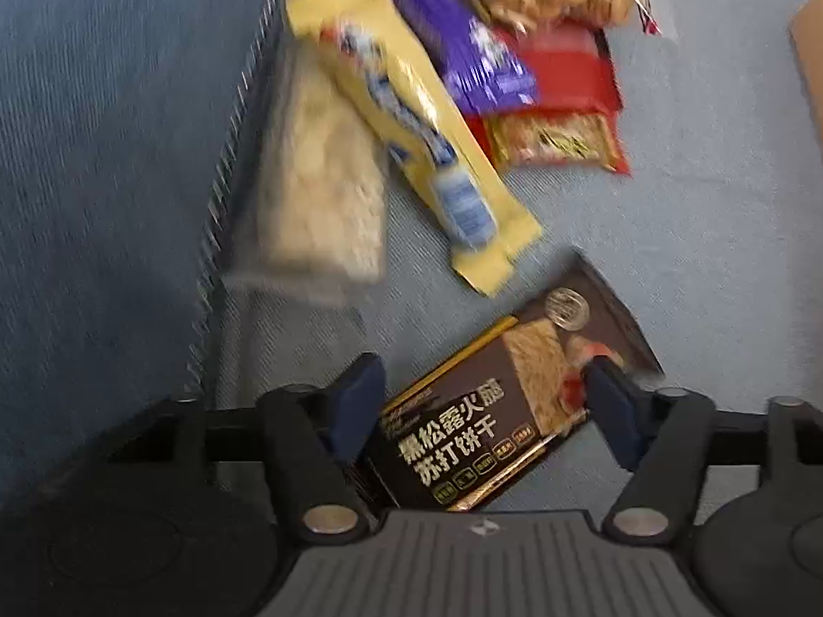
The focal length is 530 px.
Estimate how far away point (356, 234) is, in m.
0.16
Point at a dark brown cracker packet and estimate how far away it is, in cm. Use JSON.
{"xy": [450, 442], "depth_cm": 14.9}
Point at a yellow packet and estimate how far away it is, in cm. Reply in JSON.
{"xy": [374, 58], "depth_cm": 15.0}
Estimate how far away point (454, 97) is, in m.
0.18
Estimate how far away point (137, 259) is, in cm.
9.6
